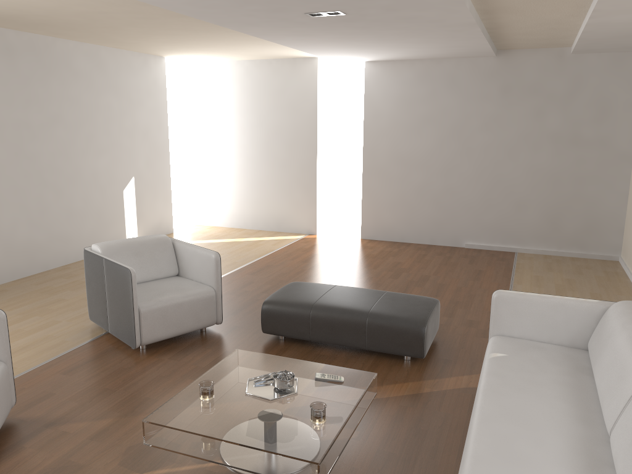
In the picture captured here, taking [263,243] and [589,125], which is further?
[263,243]

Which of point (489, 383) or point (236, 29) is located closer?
point (489, 383)

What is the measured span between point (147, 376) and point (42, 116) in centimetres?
378

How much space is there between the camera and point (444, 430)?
3.06 meters

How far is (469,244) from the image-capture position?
7.51 m

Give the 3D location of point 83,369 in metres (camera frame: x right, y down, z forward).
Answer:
(-1.60, 0.91, 3.78)

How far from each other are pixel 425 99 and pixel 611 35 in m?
2.53

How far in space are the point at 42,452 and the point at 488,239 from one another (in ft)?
19.8

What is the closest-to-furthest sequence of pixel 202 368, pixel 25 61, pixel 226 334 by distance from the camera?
pixel 202 368 < pixel 226 334 < pixel 25 61

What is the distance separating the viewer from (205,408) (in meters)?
2.69

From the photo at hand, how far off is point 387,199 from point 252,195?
219cm

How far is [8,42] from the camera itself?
18.3 ft

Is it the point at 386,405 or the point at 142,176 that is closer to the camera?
the point at 386,405

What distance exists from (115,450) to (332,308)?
5.83 feet

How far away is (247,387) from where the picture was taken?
290cm

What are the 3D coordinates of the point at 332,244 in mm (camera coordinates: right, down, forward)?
(231, 100, 7723)

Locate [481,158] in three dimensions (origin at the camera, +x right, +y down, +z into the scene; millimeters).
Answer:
(2196, -1043, 7252)

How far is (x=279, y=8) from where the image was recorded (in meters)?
4.08

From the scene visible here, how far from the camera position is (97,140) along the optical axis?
683 centimetres

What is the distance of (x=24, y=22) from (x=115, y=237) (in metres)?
2.91

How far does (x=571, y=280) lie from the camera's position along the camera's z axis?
6.00m

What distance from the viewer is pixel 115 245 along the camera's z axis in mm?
4457

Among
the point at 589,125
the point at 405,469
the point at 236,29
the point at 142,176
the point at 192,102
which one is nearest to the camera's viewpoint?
the point at 405,469
